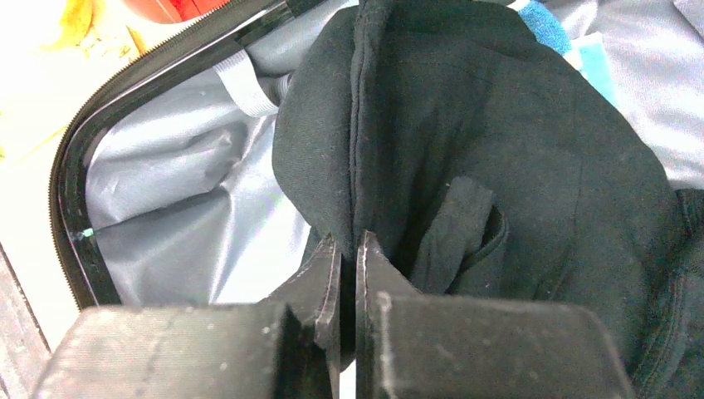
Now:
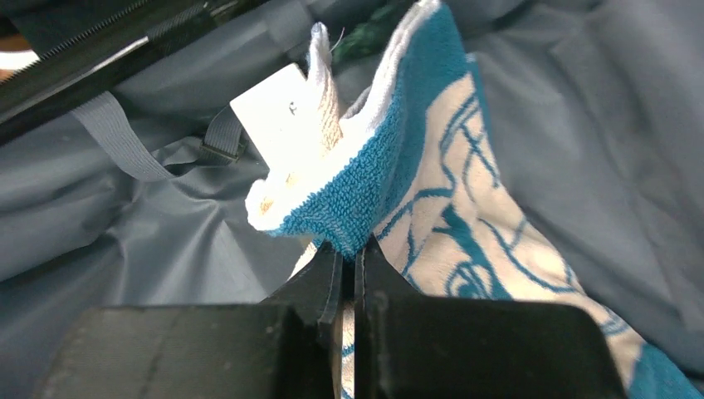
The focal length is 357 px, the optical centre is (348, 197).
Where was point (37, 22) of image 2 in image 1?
out of view
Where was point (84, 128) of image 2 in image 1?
[221, 82]
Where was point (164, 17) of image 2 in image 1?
out of view
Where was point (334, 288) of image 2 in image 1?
on the gripper
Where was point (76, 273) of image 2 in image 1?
[195, 216]
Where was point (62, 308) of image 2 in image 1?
[184, 244]
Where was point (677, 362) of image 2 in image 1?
out of view
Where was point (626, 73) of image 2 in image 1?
out of view
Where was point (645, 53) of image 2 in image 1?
out of view
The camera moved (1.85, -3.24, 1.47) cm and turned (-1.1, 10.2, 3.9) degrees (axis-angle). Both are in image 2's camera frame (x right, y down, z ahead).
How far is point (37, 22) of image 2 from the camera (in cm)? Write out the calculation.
Same point in image 1: out of view, so can't triangulate
Depth by eye ≈ 19.0 cm
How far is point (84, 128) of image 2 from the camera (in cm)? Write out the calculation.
Same point in image 1: (221, 82)
Lens distortion: small
With the camera's turn undone = (221, 82) rotated by (1.1, -10.2, -3.9) degrees = (134, 76)
Disparity in y = 76 - 128 = -52 px
Pixels from centre = 76 - 197 = -121 px
Depth = (focal length * move down - pixels from centre * move ahead) / disparity = (357 * (-3.24) - (-121) * 1.47) / (-52) = (-1156.68 - (-177.87)) / (-52) = -978.81 / (-52) = 18.8 cm
